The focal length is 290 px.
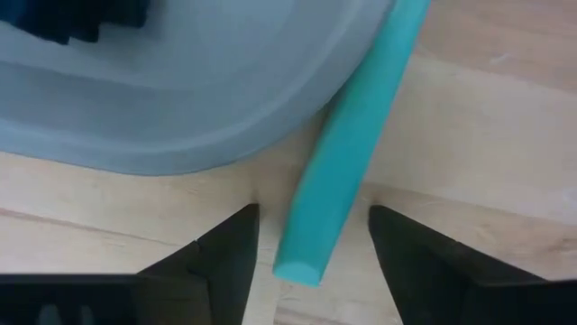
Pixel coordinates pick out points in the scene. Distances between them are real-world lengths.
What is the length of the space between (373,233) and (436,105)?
0.163 ft

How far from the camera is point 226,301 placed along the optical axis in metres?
0.067

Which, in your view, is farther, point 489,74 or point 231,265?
point 489,74

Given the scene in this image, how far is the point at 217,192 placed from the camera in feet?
0.371

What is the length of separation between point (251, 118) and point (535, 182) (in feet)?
0.358

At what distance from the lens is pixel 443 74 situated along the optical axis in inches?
3.76

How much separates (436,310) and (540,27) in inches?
3.57

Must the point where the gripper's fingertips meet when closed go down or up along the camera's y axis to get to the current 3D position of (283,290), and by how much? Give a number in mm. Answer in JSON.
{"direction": "down", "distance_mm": 37}

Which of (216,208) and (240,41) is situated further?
(216,208)

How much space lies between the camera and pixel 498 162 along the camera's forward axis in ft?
0.348

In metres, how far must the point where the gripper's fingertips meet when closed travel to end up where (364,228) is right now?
0.022

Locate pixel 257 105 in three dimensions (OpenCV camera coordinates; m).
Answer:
(-0.009, -0.016, 0.080)

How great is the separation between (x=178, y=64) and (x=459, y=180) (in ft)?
0.350

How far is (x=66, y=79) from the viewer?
8.9 cm

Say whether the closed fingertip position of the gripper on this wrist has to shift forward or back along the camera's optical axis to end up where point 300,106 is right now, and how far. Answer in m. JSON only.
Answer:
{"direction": "back", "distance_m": 0.031}

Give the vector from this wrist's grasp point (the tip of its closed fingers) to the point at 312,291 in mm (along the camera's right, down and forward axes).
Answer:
(-1, 38, 20)

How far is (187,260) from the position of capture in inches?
2.49

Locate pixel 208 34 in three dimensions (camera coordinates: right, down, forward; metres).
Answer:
(-0.024, -0.039, 0.087)

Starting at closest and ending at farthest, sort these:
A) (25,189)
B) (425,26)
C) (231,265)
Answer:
(231,265), (425,26), (25,189)

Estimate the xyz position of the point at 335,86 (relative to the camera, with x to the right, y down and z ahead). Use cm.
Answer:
(1.2, -2.1, 7.8)

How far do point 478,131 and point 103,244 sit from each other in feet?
0.504

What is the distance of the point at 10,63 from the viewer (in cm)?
9.0

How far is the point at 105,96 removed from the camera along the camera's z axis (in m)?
0.089

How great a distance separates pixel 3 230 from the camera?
0.397ft

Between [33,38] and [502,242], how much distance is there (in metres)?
0.184

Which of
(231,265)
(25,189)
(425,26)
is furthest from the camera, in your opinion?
(25,189)

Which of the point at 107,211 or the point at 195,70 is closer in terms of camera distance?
the point at 195,70
